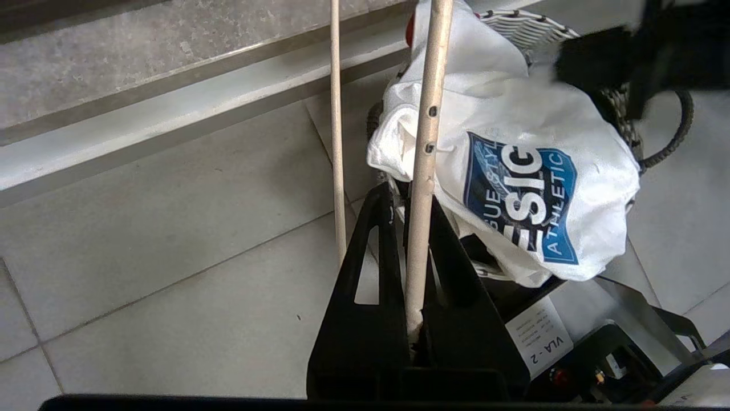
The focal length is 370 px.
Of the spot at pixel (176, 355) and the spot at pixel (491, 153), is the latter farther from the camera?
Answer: no
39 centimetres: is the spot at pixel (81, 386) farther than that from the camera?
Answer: yes
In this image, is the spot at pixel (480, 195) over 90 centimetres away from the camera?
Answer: no
